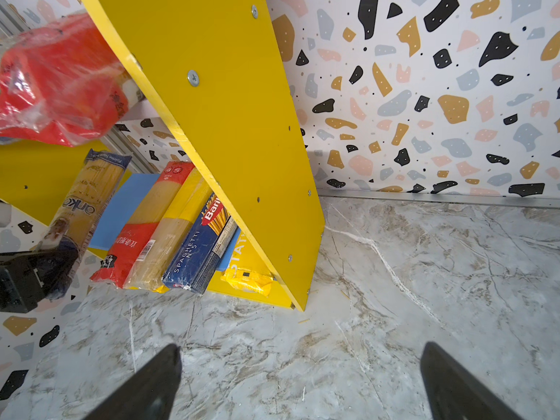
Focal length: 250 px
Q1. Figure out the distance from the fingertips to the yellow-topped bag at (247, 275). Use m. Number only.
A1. 0.265

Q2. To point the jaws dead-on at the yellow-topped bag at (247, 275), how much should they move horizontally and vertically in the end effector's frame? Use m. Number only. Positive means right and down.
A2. -0.074, 0.139

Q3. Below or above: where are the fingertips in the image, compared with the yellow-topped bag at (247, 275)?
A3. below

